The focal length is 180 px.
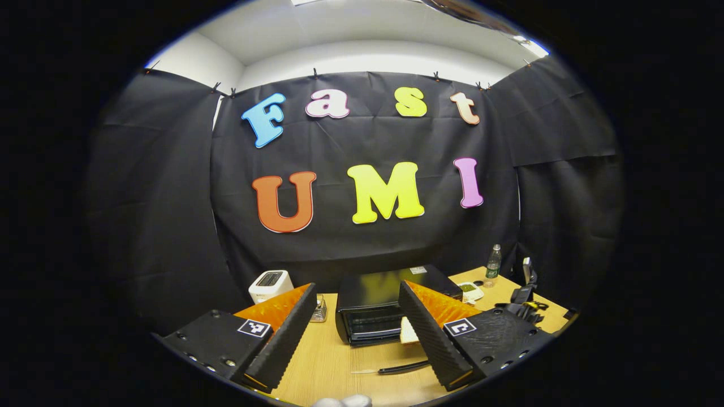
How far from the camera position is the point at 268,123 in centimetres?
74.7

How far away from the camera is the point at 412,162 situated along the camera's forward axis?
2.656 ft

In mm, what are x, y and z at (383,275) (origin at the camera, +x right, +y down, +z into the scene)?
(79, 249, 543)

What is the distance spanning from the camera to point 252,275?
2.506 ft

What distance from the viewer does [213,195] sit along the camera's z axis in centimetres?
66.7

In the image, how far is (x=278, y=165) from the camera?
0.763 m

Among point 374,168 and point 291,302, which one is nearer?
point 291,302

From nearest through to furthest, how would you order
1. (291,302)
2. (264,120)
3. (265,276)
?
(291,302) → (265,276) → (264,120)

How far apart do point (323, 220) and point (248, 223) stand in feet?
1.197

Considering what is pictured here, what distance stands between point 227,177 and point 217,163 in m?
0.112

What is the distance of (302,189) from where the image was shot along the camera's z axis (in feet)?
2.495

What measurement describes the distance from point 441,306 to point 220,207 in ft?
3.085

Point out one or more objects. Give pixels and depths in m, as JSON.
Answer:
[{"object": "oven", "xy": [384, 305], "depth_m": 0.365}]

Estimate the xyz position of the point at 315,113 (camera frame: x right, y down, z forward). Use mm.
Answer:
(-219, -539, 774)

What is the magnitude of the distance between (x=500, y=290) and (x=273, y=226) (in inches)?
40.79

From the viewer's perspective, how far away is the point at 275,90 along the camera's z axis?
2.435ft

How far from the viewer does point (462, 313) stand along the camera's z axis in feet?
0.252

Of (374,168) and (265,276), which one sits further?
(374,168)
